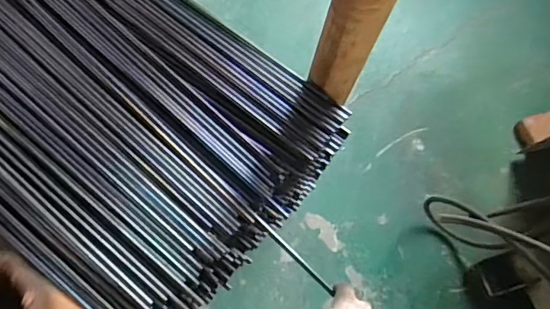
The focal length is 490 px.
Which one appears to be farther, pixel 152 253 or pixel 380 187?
pixel 380 187

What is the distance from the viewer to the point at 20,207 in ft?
2.572

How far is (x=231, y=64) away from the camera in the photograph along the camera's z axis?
905 mm

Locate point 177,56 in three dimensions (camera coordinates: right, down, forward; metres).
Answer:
(-0.184, -0.186, 0.908)

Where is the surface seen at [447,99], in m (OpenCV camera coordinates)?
(0.607, -0.198, 1.736)

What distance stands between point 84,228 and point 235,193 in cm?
25.0

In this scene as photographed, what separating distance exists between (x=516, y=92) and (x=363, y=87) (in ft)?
1.745

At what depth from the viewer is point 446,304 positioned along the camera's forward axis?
1.432 metres

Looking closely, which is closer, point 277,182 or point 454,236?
point 277,182

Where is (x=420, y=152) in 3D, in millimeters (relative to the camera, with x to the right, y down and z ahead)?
(475, -9, 1613)

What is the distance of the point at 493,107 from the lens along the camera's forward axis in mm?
1711

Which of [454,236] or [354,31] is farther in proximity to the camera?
[454,236]

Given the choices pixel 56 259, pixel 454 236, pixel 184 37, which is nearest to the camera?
pixel 56 259

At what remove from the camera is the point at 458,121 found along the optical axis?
5.609ft

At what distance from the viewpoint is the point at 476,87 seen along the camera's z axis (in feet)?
5.685

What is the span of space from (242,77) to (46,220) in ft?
1.367

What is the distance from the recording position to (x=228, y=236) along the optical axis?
0.782 metres

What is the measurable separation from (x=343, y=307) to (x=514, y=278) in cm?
92.2

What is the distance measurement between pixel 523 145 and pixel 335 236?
725 mm

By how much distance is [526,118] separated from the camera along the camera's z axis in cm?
171.0

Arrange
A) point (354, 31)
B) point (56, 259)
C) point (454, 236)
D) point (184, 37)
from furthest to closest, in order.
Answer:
point (454, 236) > point (184, 37) > point (56, 259) > point (354, 31)

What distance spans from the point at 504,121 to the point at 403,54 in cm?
41.4

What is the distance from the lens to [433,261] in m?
1.475
